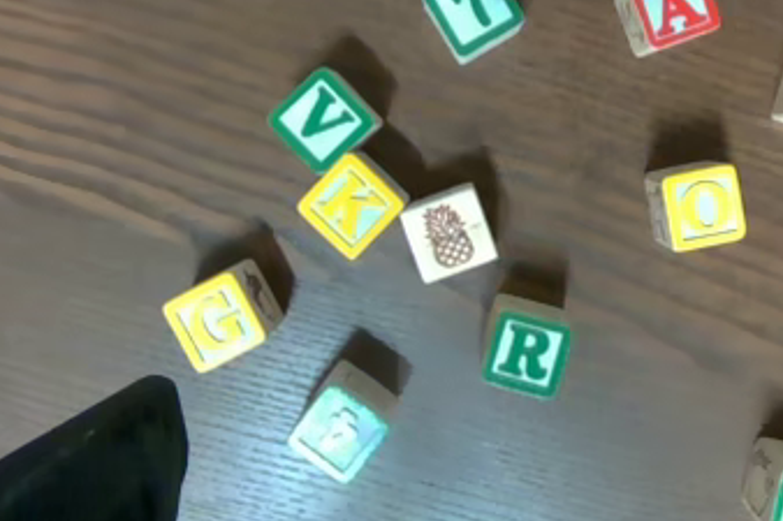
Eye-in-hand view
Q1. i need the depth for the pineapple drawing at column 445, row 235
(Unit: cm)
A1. 28.9 centimeters

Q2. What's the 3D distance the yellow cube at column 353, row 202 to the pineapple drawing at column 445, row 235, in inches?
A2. 1.5 inches

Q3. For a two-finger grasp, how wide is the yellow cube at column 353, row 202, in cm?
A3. 3.3 centimeters

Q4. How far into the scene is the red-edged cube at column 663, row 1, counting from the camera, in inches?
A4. 11.5 inches

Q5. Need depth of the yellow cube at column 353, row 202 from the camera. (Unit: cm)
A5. 28.7 centimeters

